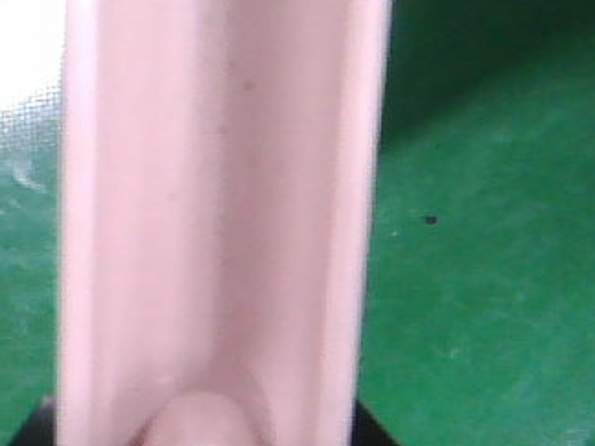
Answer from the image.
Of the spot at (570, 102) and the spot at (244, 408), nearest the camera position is the spot at (244, 408).
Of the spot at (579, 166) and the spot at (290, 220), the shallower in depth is the spot at (290, 220).
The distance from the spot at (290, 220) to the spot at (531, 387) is one hundred twenty-one millimetres.
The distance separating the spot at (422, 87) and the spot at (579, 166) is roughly thirty-five millimetres.
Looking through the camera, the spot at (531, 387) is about two hundred eleven millimetres away.
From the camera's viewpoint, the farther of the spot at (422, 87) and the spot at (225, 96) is the spot at (422, 87).
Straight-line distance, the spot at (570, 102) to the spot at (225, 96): ninety millimetres.
